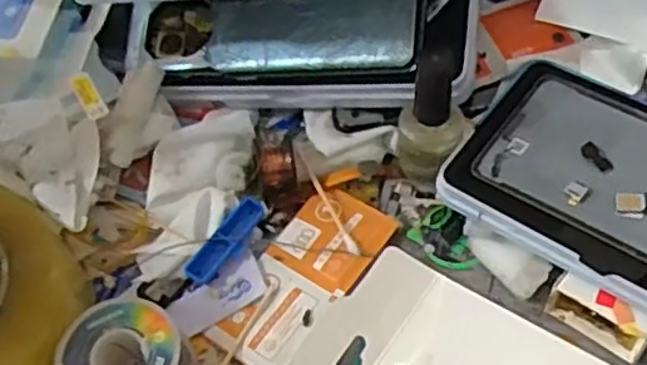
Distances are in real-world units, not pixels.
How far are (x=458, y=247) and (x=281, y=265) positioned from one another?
0.292 ft

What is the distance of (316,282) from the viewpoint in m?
0.374

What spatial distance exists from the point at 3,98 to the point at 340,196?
0.184m

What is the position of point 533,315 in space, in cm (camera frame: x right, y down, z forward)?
(10.0, 6.3, 34.9)

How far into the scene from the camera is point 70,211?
38.9cm

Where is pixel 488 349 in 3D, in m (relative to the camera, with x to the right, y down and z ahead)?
(0.075, 0.076, 0.336)

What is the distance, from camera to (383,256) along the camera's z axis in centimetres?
36.6

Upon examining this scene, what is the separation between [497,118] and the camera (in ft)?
1.263

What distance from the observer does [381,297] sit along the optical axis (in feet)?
1.170

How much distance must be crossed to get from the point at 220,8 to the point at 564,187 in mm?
208

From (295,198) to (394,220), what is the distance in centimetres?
5.4

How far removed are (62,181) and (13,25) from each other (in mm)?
101

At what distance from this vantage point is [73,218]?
15.24 inches

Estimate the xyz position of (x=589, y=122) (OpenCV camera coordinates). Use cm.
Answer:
(13.3, -3.0, 37.3)

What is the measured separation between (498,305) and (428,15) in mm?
152

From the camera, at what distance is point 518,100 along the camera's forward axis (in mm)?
389

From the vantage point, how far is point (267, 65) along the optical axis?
0.412 m

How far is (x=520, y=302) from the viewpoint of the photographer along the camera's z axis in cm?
35.2
